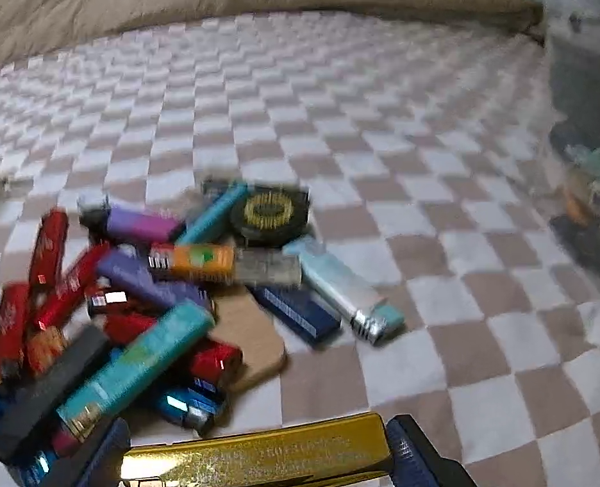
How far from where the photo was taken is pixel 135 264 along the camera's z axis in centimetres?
21.1

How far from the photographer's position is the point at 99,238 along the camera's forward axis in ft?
0.797

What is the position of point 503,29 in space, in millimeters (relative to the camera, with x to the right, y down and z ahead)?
(573, -624, 888)

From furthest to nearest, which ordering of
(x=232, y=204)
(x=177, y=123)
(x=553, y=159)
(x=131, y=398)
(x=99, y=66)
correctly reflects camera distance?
(x=99, y=66) > (x=177, y=123) > (x=553, y=159) > (x=232, y=204) > (x=131, y=398)

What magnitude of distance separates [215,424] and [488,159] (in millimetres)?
338

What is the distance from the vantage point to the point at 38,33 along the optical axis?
77.5 cm

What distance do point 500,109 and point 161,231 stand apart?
0.459 m

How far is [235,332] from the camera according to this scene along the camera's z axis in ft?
0.617

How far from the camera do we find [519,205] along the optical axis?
0.302 meters

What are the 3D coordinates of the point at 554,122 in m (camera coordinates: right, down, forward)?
(0.226, -0.118, 0.289)

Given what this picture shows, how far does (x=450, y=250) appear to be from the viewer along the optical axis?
0.818ft

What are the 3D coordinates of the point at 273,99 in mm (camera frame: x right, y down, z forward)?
(-27, -168, 440)

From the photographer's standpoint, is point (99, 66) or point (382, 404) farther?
point (99, 66)

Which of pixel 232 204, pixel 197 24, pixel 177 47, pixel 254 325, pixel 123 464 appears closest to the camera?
pixel 123 464

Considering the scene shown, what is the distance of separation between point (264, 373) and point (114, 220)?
14.4 cm

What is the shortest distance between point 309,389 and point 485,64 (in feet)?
2.365

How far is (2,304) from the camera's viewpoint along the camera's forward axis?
0.614 ft

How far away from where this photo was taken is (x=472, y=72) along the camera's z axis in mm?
585

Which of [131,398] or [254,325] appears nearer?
[131,398]

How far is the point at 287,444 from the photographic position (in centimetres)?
9.8

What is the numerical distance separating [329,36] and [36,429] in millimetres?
776

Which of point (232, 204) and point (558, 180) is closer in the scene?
point (232, 204)

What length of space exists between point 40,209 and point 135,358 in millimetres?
213
